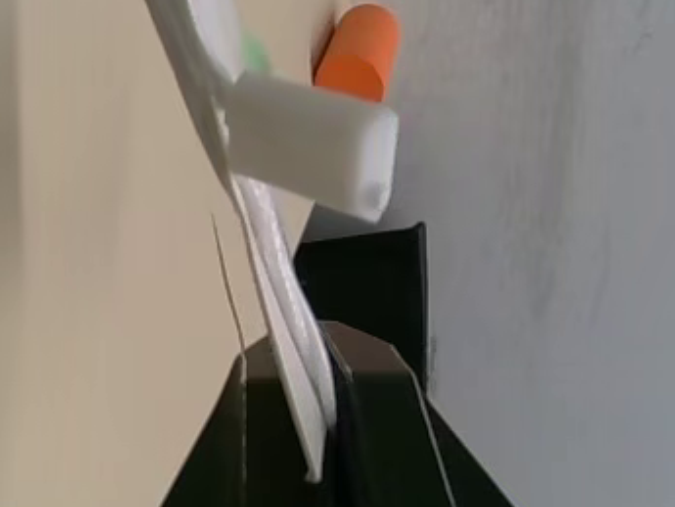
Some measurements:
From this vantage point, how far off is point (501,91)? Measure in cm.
70.5 cm
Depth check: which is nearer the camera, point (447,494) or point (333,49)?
Point (447,494)
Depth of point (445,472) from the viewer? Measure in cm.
6.5 cm
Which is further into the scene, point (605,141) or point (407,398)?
Point (605,141)
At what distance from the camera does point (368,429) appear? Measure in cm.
6.6 cm
